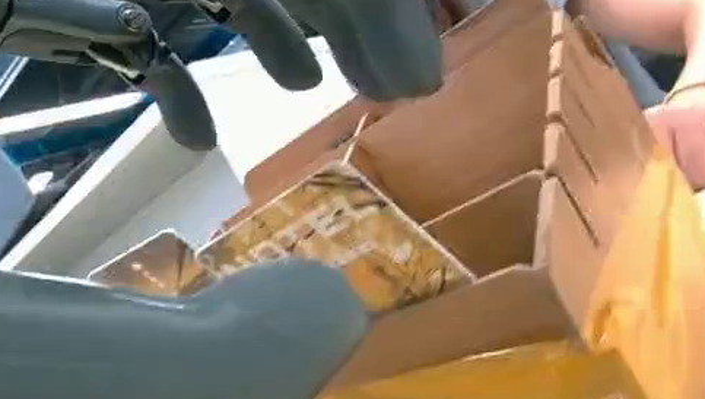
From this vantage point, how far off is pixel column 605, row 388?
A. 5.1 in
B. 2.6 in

A. 5.1 in

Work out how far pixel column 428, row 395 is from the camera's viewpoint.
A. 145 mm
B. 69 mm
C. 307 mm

A. 145 mm

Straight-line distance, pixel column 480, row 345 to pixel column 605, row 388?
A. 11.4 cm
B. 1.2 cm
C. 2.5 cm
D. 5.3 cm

C. 2.5 cm

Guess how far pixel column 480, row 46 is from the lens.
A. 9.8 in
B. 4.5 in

A. 9.8 in

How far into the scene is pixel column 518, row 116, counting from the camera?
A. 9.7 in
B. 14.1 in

A. 9.7 in

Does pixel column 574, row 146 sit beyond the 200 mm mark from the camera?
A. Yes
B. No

B. No

